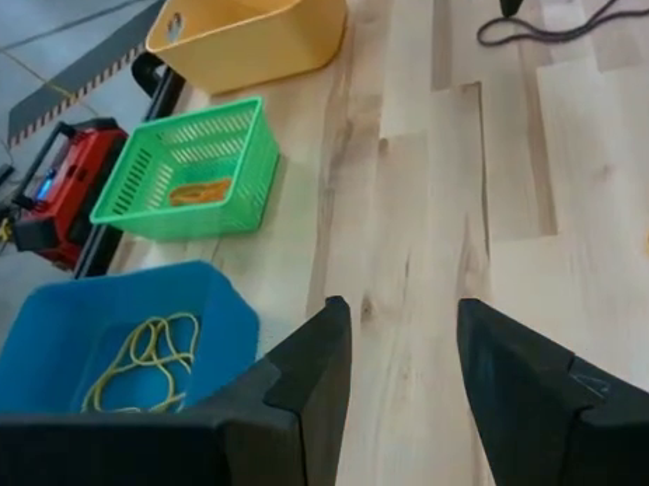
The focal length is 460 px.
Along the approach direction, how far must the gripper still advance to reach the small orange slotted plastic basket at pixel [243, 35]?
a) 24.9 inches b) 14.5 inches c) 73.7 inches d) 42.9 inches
b
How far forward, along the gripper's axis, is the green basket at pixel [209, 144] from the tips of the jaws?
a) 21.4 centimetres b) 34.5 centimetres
b
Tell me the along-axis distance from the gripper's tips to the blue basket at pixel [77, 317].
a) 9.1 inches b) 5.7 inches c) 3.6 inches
a
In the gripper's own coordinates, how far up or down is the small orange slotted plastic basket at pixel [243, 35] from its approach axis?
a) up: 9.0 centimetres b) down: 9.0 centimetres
a
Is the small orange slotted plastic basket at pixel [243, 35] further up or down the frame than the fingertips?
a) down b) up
b
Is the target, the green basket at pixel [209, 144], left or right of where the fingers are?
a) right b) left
b
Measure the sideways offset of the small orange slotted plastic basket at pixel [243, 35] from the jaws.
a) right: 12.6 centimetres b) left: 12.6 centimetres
b
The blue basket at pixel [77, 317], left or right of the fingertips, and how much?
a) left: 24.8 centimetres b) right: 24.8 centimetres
a
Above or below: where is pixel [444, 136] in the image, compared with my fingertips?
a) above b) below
a
